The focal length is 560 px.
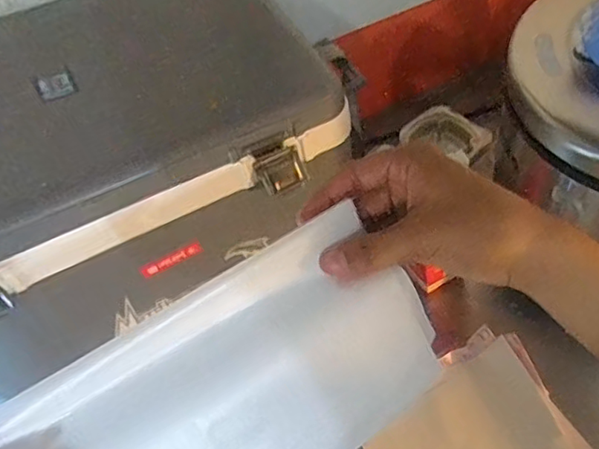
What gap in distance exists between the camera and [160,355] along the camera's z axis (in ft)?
1.067

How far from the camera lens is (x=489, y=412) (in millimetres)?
697

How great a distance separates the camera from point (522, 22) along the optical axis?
653mm

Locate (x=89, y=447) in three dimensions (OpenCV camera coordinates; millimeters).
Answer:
(-103, 115, 307)

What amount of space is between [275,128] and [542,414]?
48.1 cm

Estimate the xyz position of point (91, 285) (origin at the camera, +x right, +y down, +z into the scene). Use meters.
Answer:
(-0.211, 0.070, 0.660)

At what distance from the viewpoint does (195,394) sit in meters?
0.313

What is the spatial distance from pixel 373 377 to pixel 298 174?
0.312 meters

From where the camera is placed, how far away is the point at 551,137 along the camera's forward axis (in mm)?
567

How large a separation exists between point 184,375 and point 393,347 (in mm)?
120

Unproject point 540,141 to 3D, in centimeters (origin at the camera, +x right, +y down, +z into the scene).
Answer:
(26.1, -9.0, 58.1)

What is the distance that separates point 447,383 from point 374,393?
437 mm

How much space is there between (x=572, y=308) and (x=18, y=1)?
709 mm

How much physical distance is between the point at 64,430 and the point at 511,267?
255 mm

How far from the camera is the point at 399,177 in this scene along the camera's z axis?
340mm

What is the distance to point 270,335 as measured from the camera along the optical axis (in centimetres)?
32.7

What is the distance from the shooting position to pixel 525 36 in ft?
2.085

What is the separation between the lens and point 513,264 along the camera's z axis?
12.30 inches
